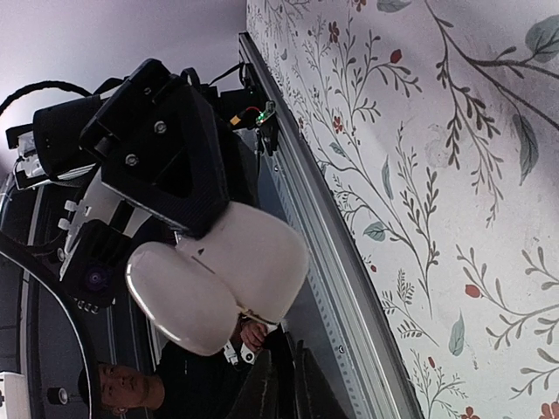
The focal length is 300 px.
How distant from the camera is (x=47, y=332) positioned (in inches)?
81.02

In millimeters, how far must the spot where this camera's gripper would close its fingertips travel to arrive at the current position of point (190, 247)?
51

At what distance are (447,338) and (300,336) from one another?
0.446 metres

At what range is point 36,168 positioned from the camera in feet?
1.062

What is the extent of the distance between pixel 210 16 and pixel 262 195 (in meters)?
0.402

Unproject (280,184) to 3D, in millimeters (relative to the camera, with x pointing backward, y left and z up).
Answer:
(-451, 0, 35)

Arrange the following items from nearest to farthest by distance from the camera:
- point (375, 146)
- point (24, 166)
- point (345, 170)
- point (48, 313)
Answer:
point (375, 146)
point (345, 170)
point (24, 166)
point (48, 313)

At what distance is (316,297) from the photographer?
15.09 inches

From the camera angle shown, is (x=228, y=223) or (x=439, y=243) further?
(x=439, y=243)

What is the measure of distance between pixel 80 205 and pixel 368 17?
0.217 m

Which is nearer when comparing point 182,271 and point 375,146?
point 182,271

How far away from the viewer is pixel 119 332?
3.123m

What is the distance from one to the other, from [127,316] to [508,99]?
409.8cm

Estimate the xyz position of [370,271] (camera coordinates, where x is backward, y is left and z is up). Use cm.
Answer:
(-22.9, -7.2, -5.1)

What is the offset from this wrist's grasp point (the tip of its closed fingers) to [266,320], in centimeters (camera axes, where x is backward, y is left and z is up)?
(0.9, 0.5, 1.9)

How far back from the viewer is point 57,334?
7.033ft

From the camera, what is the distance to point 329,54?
22.2 centimetres

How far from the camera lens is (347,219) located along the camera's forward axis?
257mm

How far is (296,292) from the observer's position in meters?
0.090

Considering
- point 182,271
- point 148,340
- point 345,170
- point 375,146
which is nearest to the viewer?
point 182,271

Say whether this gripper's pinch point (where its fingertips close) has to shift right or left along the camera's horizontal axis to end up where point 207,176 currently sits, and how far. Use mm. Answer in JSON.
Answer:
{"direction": "left", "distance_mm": 28}

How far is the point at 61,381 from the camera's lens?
1.955 meters

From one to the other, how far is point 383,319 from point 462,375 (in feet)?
0.389

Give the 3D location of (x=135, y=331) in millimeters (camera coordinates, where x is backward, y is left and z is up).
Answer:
(-3331, 1876, -1597)

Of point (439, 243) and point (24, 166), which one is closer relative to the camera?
point (439, 243)

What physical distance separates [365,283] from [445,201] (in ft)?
0.493

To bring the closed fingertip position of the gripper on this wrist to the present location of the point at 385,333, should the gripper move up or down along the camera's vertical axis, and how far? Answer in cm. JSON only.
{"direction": "down", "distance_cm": 6.1}
